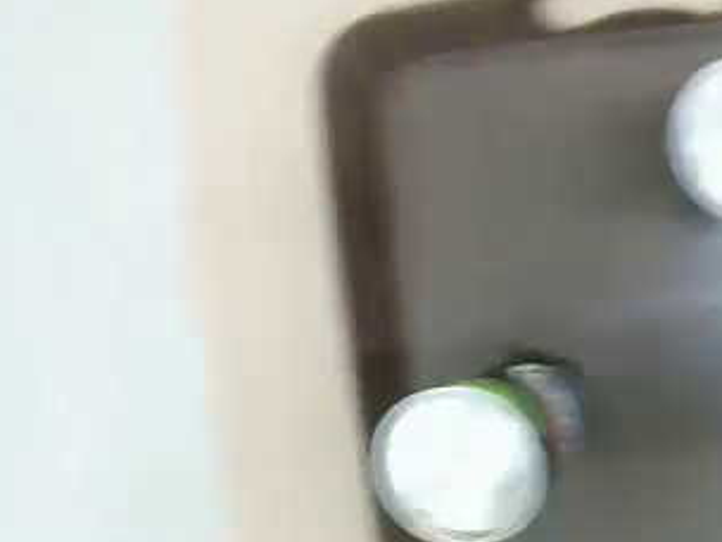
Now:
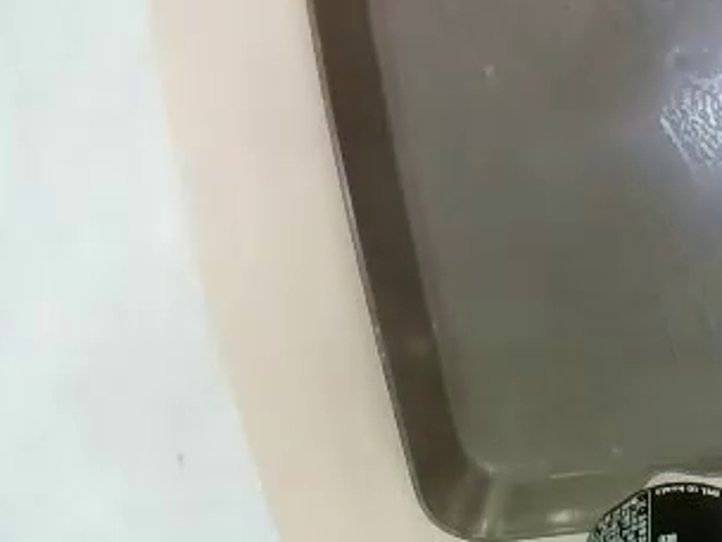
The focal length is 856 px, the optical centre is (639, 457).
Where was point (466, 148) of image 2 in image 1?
hidden
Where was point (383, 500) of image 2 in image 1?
out of view
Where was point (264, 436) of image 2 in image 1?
out of view
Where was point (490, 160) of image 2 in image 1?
hidden
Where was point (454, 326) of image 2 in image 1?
out of view
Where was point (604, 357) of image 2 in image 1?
out of view
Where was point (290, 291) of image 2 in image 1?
out of view
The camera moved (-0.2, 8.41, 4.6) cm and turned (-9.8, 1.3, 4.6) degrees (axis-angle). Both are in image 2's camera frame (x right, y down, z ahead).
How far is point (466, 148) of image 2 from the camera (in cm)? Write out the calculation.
Same point in image 1: hidden, so can't triangulate
Estimated depth ≈ 34.4 cm
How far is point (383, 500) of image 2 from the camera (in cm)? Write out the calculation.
Same point in image 1: out of view, so can't triangulate
Estimated depth ≈ 41.2 cm
